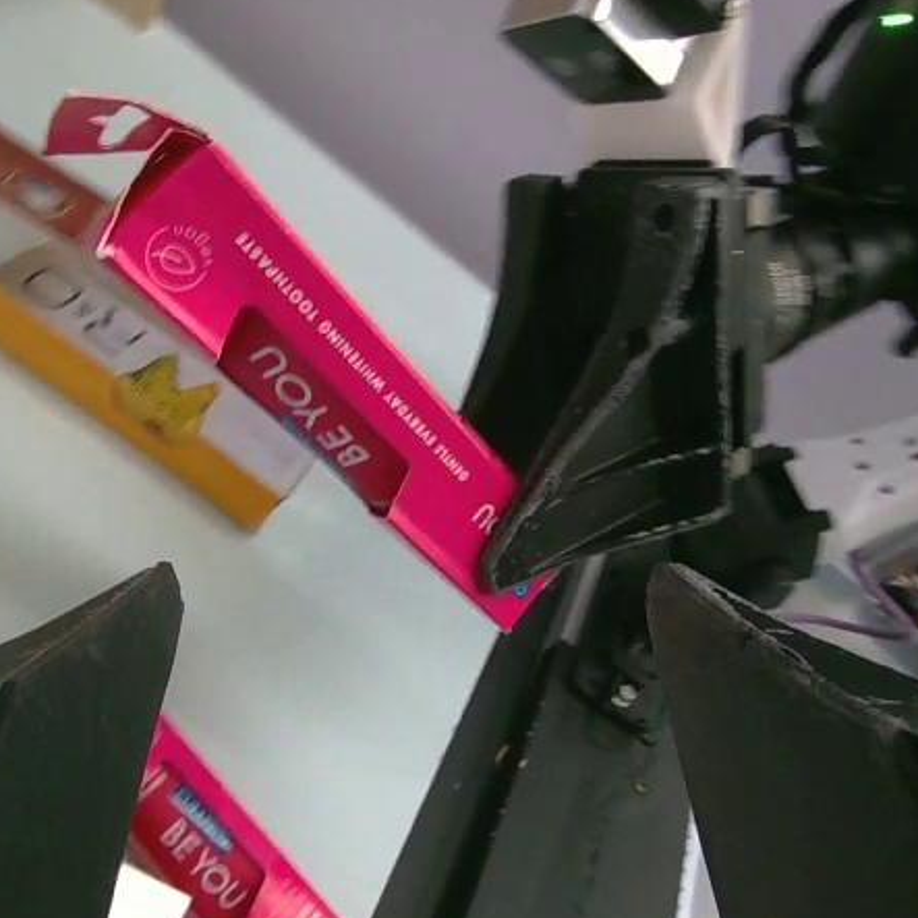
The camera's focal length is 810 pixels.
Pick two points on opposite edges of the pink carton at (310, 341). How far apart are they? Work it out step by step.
Actual size ≈ 14.8 cm
Edge pixels: (59, 109), (498, 516)
Size in pixels = √((498 - 59)² + (516 - 109)²) = 599 px
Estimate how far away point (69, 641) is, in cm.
10.6
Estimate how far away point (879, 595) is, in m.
0.750
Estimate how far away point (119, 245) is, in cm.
17.3
